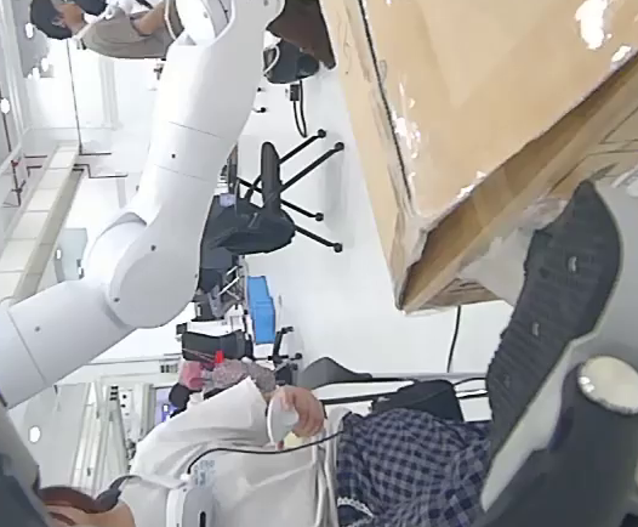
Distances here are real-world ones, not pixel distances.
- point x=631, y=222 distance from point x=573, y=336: 2.0 cm
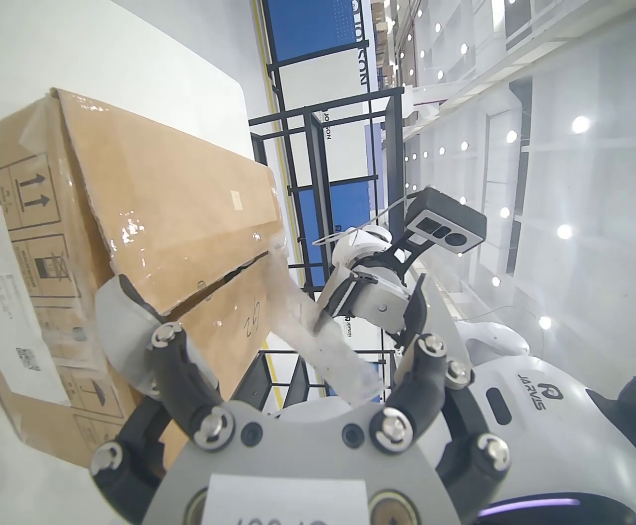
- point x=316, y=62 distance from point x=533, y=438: 342.0 cm
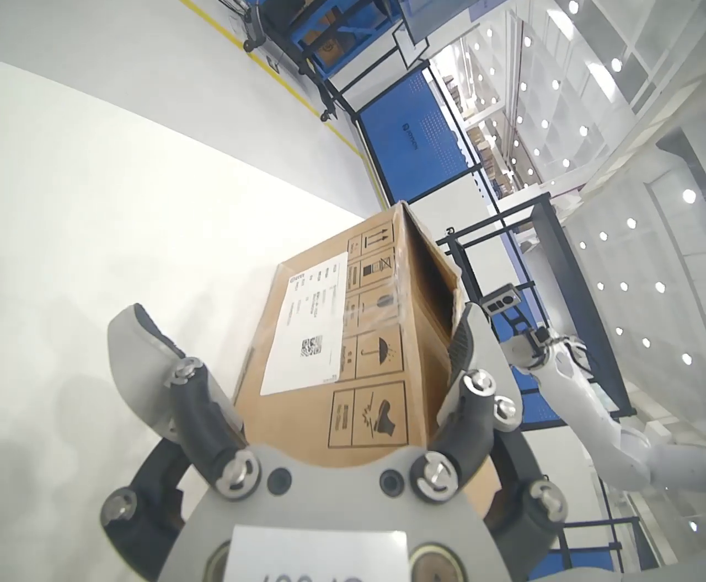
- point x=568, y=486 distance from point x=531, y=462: 378.6 cm
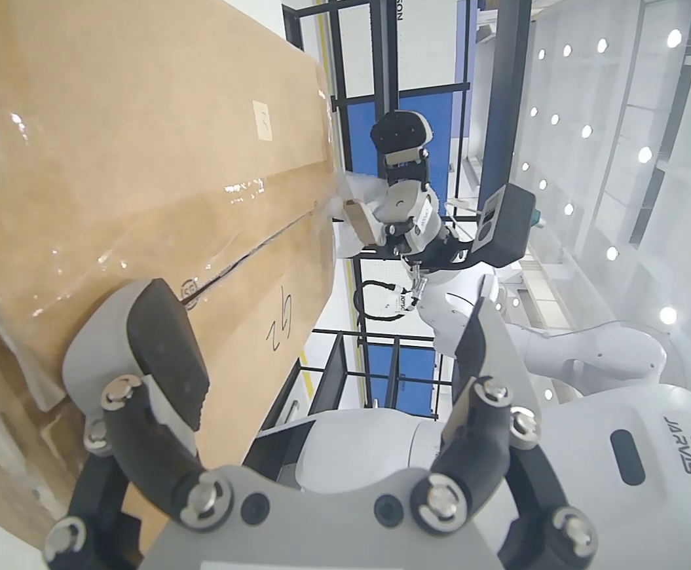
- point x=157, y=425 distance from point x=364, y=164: 320.1 cm
